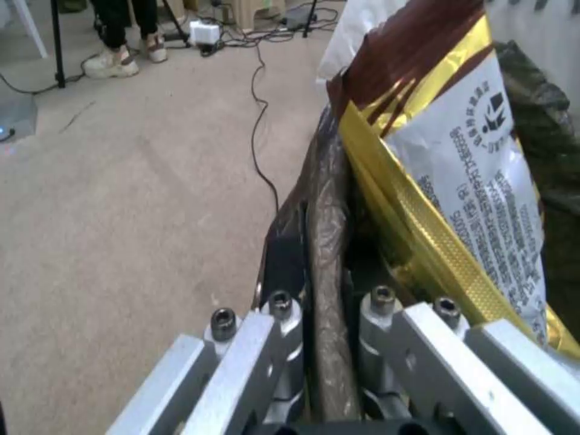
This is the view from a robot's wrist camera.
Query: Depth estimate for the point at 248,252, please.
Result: About 72.4 cm from the camera.
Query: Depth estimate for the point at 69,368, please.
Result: About 55.6 cm from the camera.
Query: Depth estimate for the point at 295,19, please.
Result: About 188.3 cm from the camera.
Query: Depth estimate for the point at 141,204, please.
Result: About 84.5 cm from the camera.
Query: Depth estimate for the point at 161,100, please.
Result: About 126.4 cm from the camera.
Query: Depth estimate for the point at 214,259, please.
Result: About 71.5 cm from the camera.
